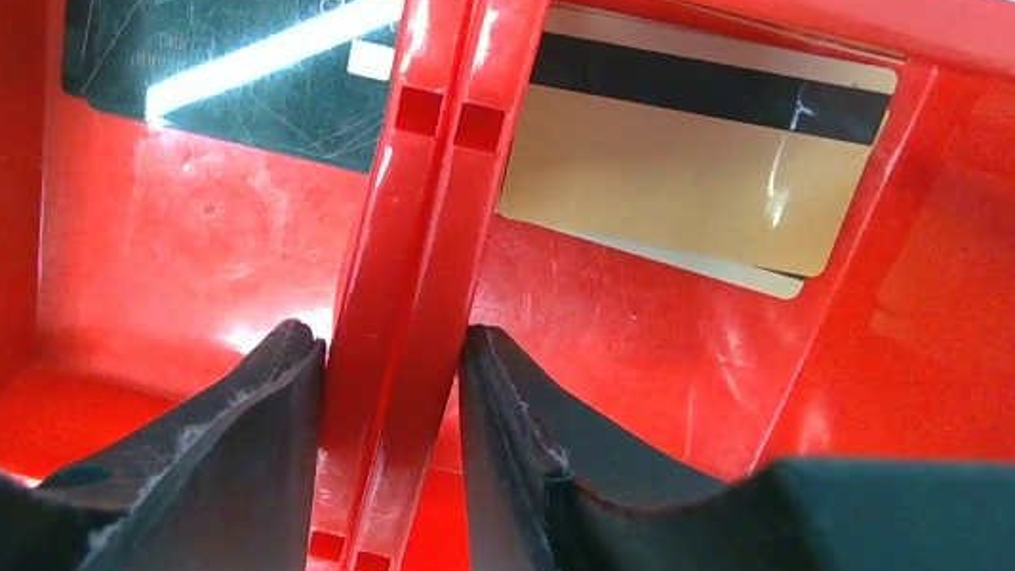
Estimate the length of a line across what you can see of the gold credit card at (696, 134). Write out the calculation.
True size ≈ 5.6 cm
Endpoints: (661, 261), (724, 39)
Apparent size = √((724 - 661)² + (261 - 39)²) = 231 px
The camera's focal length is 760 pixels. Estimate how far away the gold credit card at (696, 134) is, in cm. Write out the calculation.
Distance = focal length × true size / apparent size = 760 × 5.6 / 231 = 18.4 cm
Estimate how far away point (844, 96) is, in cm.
17.6
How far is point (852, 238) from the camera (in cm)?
19.8
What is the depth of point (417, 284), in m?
0.124
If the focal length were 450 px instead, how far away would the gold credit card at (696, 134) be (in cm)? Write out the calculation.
Distance = focal length × true size / apparent size = 450 × 5.6 / 231 = 10.9 cm
